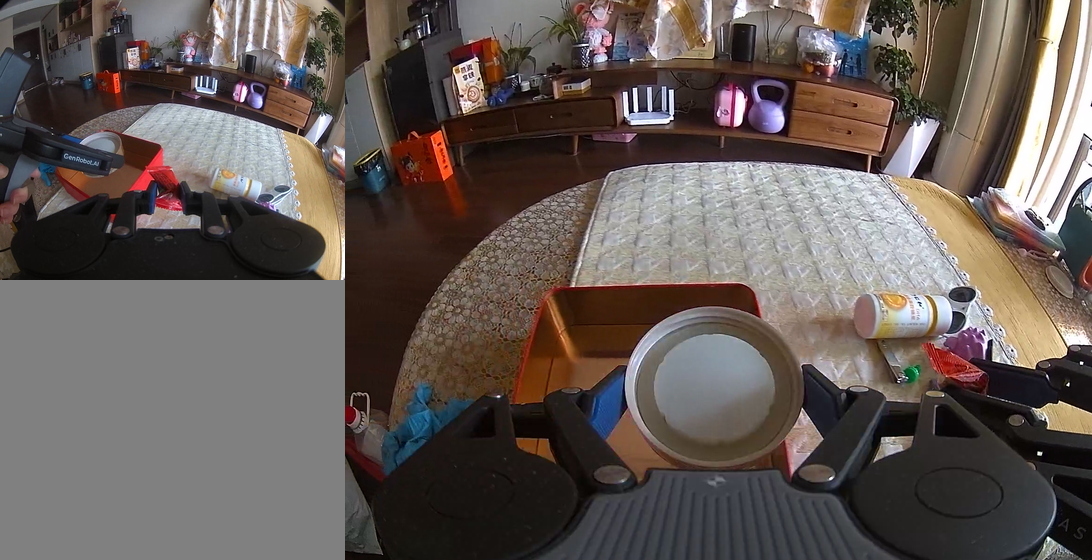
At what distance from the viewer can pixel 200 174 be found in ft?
1.185

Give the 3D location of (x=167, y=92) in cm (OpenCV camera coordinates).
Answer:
(-1.6, -75.2, 212.3)

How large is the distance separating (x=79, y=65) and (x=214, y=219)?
3527 mm

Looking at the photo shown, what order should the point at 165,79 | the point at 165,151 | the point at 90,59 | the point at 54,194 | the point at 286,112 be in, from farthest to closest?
the point at 90,59
the point at 165,79
the point at 286,112
the point at 165,151
the point at 54,194

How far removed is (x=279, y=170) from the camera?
14.19 inches

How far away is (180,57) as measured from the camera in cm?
169.7

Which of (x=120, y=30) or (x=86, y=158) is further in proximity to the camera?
(x=120, y=30)

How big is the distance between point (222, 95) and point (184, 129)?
4.646 feet

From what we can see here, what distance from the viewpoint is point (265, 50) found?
1297 mm

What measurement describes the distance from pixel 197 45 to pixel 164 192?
2039 mm

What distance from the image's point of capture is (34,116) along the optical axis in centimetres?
184.2

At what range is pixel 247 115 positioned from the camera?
158.2 centimetres

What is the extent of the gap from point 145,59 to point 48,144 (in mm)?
2374

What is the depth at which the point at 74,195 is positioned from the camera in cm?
27.9

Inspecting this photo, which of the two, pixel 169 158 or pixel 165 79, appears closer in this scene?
pixel 169 158

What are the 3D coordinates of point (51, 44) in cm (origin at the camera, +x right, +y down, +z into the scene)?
(-327.0, -286.8, 284.6)

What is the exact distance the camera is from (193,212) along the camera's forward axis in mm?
93

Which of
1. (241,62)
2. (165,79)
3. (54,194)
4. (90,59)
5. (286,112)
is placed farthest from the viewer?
(90,59)

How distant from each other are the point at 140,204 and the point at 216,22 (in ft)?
6.061

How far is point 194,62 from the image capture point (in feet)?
5.733

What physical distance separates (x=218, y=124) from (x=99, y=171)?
1.587 feet

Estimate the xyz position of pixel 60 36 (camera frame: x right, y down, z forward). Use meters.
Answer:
(-2.656, -2.719, 2.527)
